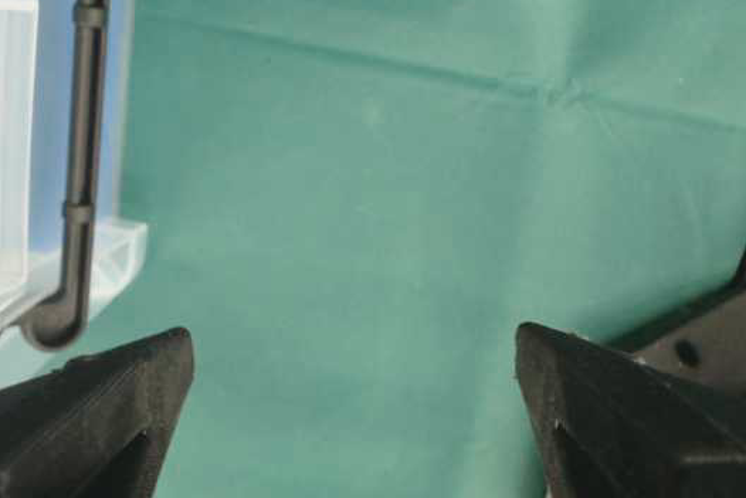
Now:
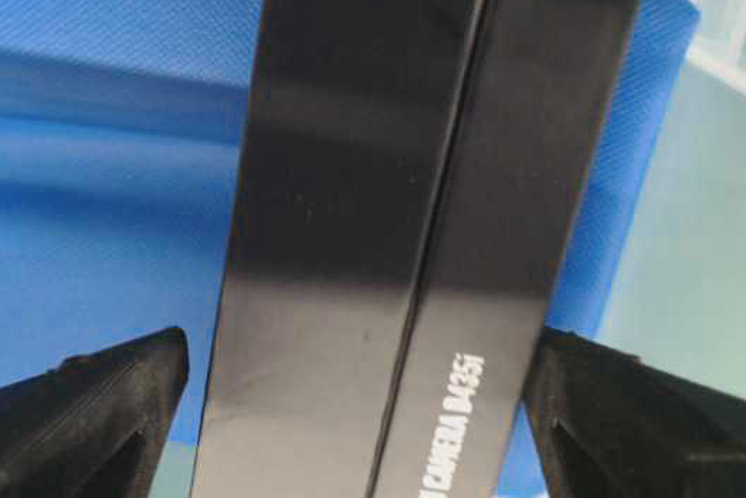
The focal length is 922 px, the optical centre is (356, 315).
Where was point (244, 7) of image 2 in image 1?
out of view
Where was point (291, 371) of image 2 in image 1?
out of view
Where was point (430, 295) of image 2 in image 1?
out of view
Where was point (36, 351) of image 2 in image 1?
out of view
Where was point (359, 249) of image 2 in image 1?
out of view
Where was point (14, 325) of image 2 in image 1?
out of view
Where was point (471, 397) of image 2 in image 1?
out of view
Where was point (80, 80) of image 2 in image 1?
out of view
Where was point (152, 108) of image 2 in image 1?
out of view
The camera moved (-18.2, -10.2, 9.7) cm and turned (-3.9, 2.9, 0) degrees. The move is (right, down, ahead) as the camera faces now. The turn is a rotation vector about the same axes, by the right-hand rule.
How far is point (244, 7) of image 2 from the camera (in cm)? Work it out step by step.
Same point in image 1: out of view, so can't triangulate
Estimated depth ≈ 21.6 cm
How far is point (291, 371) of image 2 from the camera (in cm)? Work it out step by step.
Same point in image 1: out of view, so can't triangulate
Estimated depth ≈ 15.3 cm
